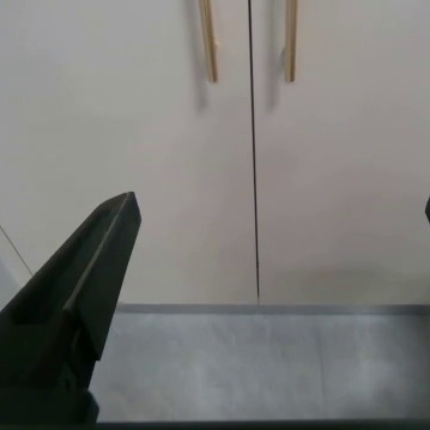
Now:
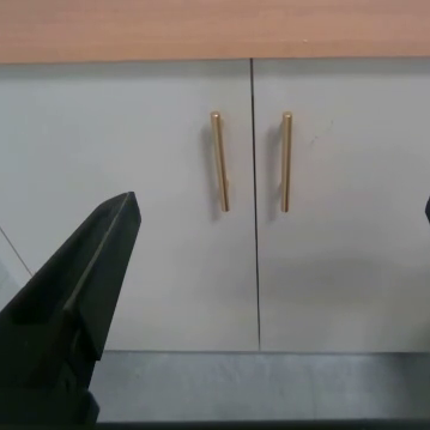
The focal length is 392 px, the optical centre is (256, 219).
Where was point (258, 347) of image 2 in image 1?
[256, 302]
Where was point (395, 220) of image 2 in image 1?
[427, 108]
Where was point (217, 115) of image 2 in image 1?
out of view
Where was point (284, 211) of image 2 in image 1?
[289, 82]
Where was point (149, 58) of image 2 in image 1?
out of view
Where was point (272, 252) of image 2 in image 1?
[273, 155]
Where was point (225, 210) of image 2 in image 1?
[214, 81]
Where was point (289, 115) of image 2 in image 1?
out of view
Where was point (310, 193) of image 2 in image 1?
[321, 61]
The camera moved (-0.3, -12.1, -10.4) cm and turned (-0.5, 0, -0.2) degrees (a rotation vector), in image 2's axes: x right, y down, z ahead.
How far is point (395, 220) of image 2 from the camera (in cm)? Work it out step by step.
Same point in image 1: (427, 108)
Lens distortion: small
Without the rotation = (427, 108) rotated by (0.5, 0, 0.2) degrees = (428, 105)
Parallax in y = 105 - 220 = -115 px
Pixels from centre = 105 - 219 = -114 px
Depth = (focal length * move down - pixels from centre * move ahead) / parallax = (392 * (-12.1) - (-114) * (-10.4)) / (-115) = (-4743.2 - 1185.6) / (-115) = -5928.8 / (-115) = 51.6 cm
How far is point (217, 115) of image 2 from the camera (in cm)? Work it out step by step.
Same point in image 1: out of view, so can't triangulate
Depth by eye ~ 38.7 cm
